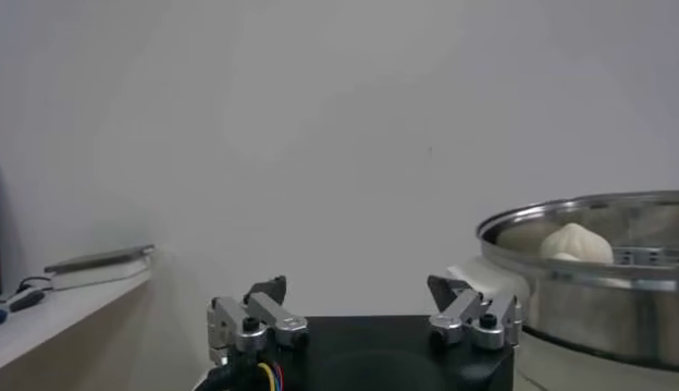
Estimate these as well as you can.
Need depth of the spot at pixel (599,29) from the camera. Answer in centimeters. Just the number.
60.3

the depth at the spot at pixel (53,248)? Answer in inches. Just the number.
25.8

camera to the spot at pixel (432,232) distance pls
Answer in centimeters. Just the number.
63.9

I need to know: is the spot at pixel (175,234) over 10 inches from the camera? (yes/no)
Yes

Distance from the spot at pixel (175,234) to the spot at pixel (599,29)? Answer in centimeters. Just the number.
81.2

